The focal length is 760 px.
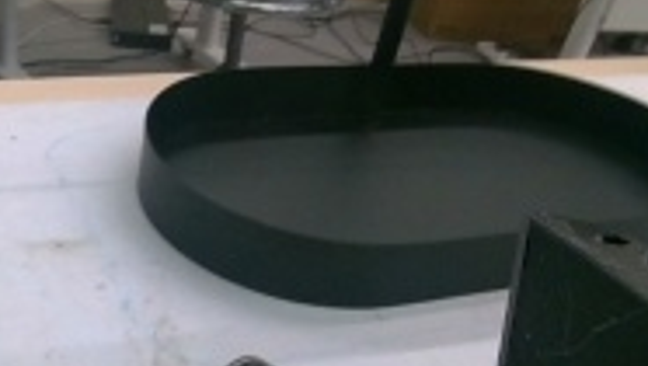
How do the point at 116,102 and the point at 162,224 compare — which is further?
the point at 116,102

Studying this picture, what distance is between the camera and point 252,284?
0.283 metres

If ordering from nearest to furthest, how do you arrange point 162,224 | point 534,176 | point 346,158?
point 162,224 < point 346,158 < point 534,176

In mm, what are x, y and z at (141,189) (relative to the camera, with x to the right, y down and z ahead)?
(-78, 3, 314)

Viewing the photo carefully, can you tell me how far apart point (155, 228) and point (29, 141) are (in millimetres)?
89

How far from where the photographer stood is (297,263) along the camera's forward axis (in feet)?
0.905

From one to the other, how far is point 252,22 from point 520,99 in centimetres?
215.0

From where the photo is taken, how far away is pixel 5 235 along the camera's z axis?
10.95 inches

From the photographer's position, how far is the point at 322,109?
422 mm

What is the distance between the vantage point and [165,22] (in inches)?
89.45

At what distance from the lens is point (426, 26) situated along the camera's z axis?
279.7 centimetres

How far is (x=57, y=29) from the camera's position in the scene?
2.175 m

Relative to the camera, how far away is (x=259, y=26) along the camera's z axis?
2.531m

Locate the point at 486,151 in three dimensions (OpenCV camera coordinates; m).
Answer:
(0.085, -0.016, 0.440)

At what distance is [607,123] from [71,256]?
12.62 inches

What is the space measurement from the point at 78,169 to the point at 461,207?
181 mm

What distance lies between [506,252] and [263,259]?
0.319 ft

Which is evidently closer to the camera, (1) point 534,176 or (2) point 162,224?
(2) point 162,224

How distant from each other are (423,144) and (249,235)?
18.0 centimetres

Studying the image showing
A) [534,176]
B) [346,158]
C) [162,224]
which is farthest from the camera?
[534,176]

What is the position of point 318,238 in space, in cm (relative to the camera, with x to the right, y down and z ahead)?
(-0.3, 2.0, 27.2)

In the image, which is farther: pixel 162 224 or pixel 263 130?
pixel 263 130

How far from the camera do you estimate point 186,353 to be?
0.806ft
